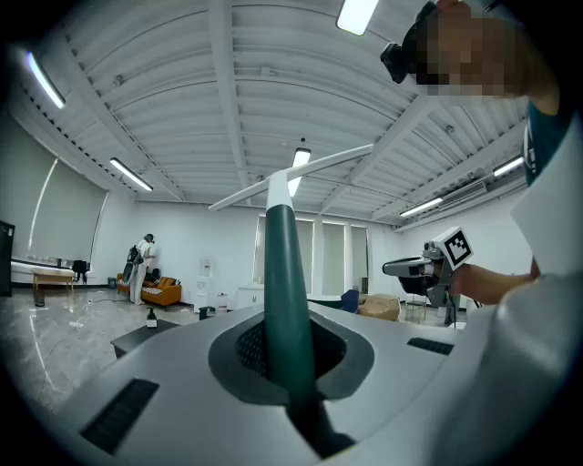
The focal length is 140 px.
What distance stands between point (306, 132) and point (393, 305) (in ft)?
11.493

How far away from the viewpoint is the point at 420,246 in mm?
3929

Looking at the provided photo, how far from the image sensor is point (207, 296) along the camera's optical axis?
2.824 m

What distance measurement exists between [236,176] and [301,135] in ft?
5.449

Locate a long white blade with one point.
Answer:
[291, 177]

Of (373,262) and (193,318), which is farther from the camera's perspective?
(373,262)

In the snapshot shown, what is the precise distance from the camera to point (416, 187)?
261.0 cm

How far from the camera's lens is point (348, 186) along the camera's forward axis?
253.6 cm

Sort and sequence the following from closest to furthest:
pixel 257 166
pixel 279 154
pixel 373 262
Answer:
1. pixel 279 154
2. pixel 257 166
3. pixel 373 262

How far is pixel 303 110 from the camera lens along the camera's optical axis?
1.334 m

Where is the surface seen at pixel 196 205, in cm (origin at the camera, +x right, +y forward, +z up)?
(-284.1, 356.2, 83.4)

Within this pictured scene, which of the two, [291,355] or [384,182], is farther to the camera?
[384,182]

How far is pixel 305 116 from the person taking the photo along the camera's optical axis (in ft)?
4.669

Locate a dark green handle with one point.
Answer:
(283,274)

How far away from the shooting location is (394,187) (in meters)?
2.748

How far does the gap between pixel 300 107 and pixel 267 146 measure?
820mm

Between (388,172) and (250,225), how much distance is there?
3607 mm

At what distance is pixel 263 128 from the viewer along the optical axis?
1.608m

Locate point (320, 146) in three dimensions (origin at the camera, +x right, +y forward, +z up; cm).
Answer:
(43.6, 191.3, 134.6)
